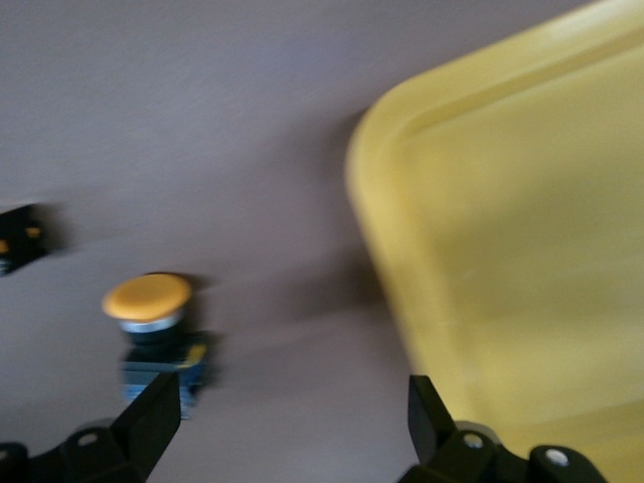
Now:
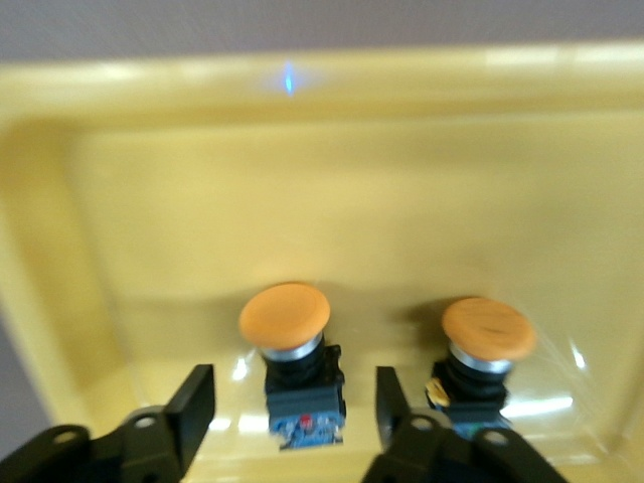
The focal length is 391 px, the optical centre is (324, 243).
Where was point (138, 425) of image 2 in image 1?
on the gripper
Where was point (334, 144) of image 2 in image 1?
[630, 73]
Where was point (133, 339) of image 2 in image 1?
[458, 311]
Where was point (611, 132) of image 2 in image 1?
out of view
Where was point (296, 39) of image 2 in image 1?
out of view
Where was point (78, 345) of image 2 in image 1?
[431, 319]
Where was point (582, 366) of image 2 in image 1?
out of view
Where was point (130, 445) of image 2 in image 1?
on the gripper
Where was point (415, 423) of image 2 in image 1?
on the gripper
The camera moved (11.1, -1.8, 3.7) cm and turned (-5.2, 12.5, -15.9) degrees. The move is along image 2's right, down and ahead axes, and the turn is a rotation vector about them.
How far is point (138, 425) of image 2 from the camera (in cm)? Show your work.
In image 1: it moves with the camera, so can't triangulate
Estimated depth ≈ 11.1 cm
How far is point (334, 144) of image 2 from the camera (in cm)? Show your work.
In image 1: (630, 73)
Lens distortion: small
Corrected for the turn = (630, 73) rotated by (5.2, -12.5, 15.9) degrees = (552, 128)
Shift in x = 552 - 334 = 218 px
Pixels from centre = 552 - 324 = 228 px
Depth = (focal length * move right - pixels from centre * move ahead) / shift = (391 * 11.1 - 228 * 3.7) / 218 = (4340.1 - 843.6) / 218 = 3496.5 / 218 = 16.0 cm
